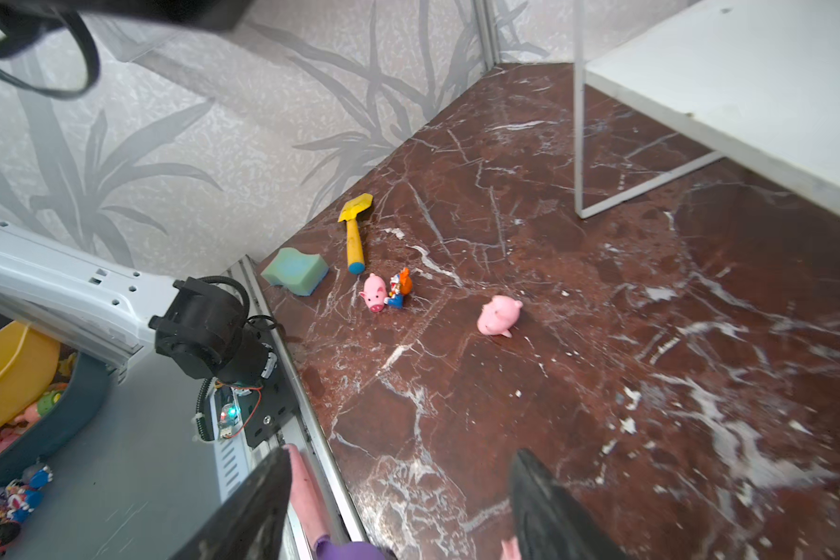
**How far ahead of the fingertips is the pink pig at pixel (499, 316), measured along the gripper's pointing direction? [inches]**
Approx. 8.0 inches.

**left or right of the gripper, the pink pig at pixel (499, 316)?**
Right.

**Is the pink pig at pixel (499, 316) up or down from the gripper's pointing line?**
Down.

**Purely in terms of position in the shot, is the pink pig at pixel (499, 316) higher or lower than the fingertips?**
Higher.

